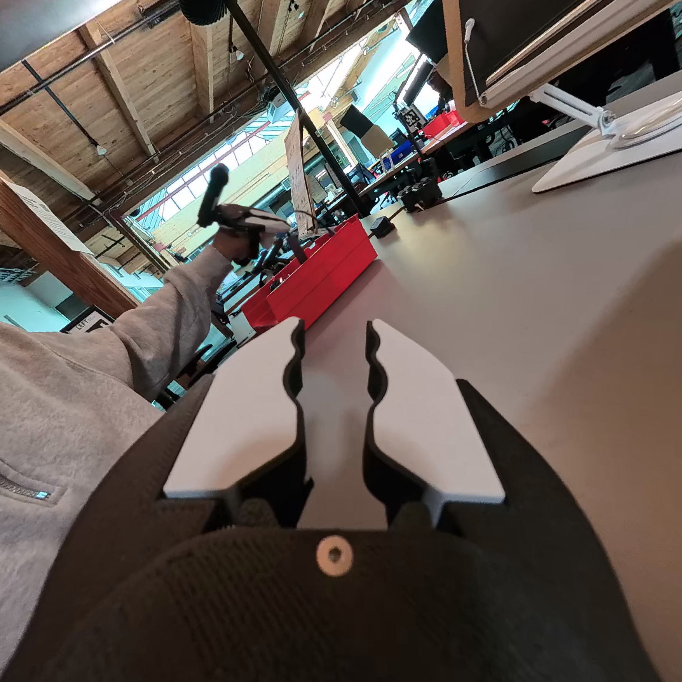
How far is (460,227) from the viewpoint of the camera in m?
0.528

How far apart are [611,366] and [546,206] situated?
286 millimetres

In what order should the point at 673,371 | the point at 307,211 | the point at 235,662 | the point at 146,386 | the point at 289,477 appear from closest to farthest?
the point at 235,662 → the point at 289,477 → the point at 673,371 → the point at 146,386 → the point at 307,211

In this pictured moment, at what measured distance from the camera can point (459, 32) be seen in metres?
0.401

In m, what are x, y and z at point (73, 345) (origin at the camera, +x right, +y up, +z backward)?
(-0.375, -0.005, -0.433)

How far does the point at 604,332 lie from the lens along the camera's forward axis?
0.668 feet

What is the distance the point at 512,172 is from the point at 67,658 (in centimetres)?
72.7

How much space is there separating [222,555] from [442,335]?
295 mm

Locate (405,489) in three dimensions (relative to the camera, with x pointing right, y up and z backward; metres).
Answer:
(0.014, -0.032, -0.069)

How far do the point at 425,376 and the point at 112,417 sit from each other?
36.9 centimetres

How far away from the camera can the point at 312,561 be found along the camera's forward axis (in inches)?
1.97

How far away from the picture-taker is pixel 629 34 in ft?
4.506

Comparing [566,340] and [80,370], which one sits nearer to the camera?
[566,340]

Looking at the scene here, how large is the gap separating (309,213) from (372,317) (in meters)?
0.975

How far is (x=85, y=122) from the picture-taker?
3.893 m

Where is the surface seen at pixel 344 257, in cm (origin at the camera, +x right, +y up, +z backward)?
(0.6, 17.7, -65.4)

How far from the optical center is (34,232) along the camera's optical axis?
1565 millimetres

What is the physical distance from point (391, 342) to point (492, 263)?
0.312 m

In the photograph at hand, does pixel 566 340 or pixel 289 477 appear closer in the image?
pixel 289 477

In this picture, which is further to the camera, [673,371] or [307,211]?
[307,211]

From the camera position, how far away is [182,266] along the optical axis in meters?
0.611

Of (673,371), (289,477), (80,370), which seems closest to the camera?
(289,477)

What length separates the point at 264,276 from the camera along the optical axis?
4.875 feet
